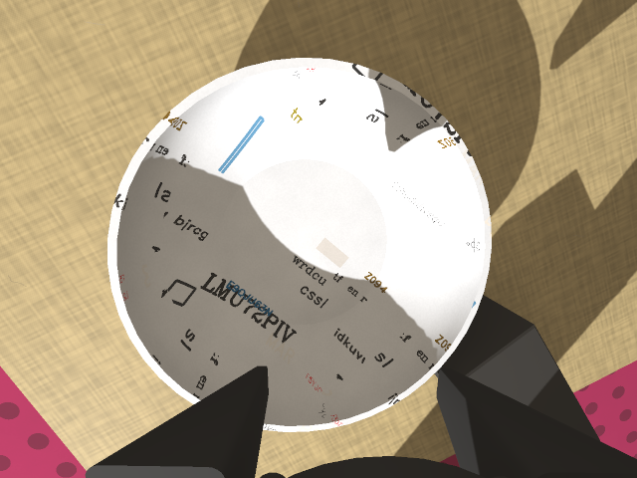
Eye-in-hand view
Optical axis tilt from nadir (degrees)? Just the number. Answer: 15
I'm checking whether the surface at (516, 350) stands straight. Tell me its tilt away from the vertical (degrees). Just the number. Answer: 90
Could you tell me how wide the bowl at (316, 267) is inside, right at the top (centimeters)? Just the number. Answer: 14
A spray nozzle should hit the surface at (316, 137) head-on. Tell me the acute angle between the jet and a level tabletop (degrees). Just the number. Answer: 56
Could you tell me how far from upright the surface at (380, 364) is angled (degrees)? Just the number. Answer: 36
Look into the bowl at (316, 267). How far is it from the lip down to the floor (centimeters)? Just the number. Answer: 3
